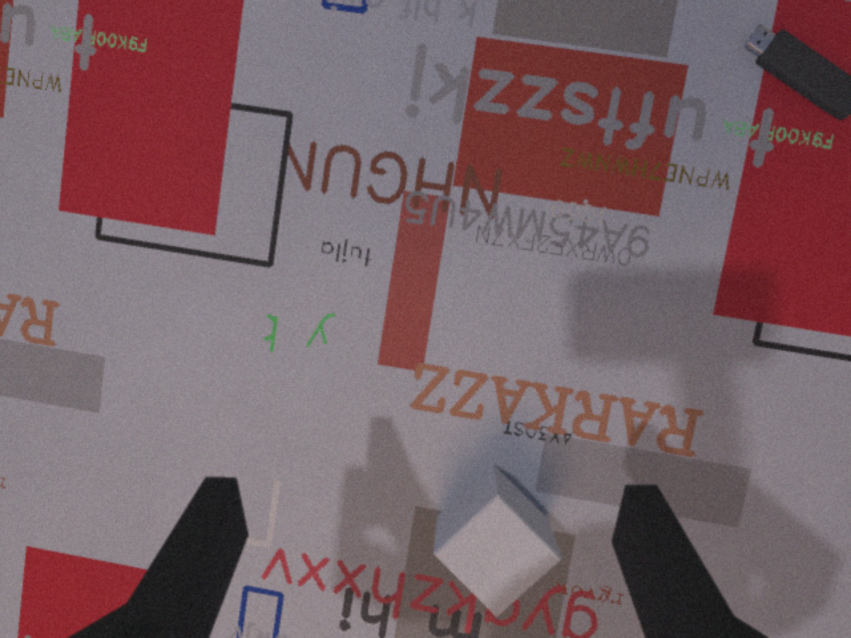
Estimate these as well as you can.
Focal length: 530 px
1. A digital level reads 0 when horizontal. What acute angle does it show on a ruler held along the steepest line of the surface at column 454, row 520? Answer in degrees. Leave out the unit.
90
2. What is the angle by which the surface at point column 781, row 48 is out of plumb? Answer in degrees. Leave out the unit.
89
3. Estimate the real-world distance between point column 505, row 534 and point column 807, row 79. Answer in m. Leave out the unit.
0.191
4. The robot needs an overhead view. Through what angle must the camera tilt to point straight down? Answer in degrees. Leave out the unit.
6
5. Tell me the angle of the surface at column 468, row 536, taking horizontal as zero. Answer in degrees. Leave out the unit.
1
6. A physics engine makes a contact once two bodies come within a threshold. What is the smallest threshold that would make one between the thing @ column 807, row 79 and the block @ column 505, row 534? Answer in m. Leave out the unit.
0.176
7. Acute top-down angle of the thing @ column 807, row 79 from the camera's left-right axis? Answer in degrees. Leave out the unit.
35
